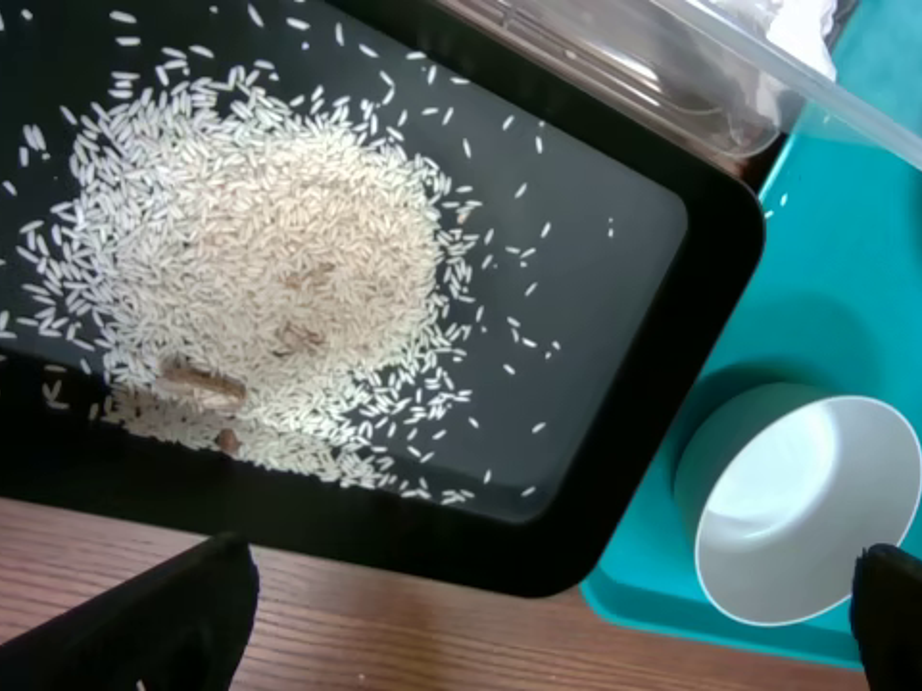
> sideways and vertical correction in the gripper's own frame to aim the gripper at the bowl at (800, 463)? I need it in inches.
right: 5.1 and down: 5.0
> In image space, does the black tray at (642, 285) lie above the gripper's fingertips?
yes
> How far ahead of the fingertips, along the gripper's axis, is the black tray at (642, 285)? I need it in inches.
7.3
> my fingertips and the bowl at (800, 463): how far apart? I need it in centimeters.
26.8
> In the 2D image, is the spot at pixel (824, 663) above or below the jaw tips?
below
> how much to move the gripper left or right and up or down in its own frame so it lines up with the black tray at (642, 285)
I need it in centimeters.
right: 3.8 and down: 2.4
